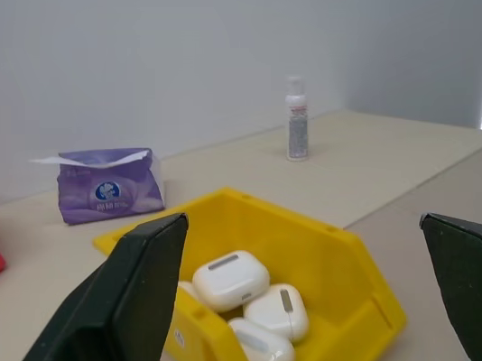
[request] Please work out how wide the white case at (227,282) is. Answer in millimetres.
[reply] 50
